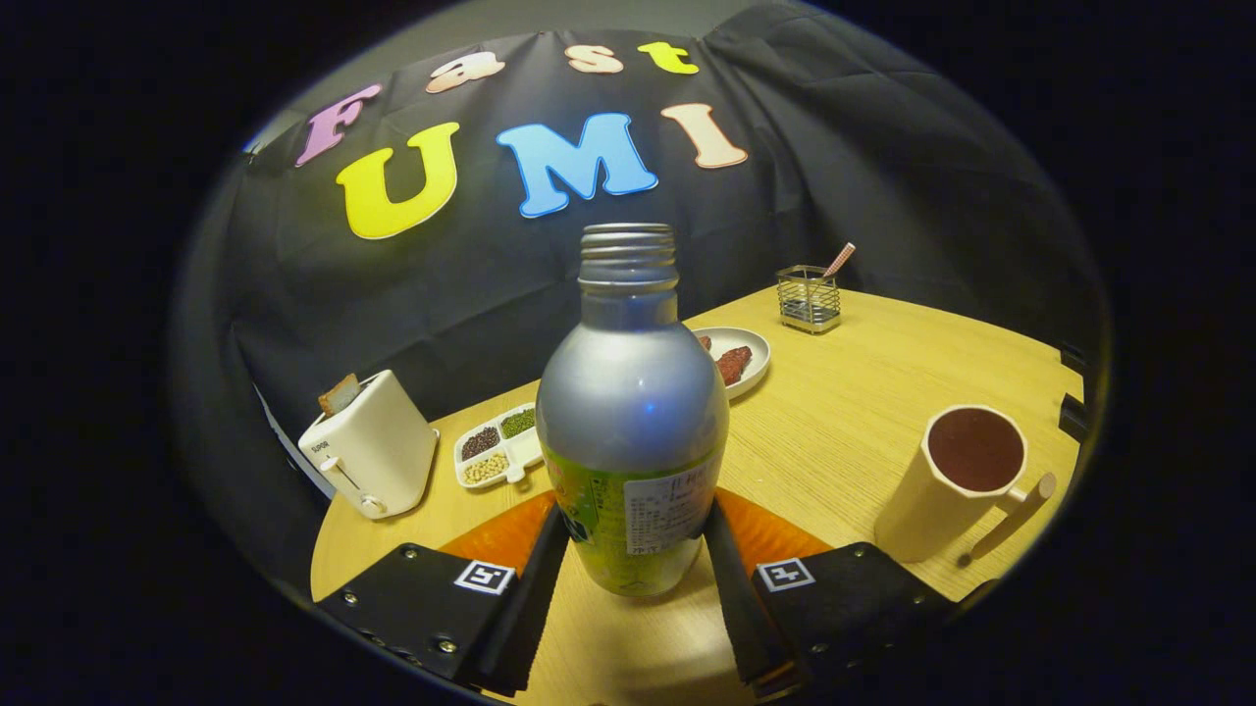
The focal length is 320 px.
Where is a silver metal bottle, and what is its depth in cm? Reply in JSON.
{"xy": [630, 391], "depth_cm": 8.2}
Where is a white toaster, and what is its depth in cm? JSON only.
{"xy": [371, 455], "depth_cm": 22.7}
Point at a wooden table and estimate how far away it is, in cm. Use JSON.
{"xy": [843, 391], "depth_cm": 27.7}
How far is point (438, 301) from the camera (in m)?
0.510
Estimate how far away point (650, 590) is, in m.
0.125
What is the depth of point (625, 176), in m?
0.611
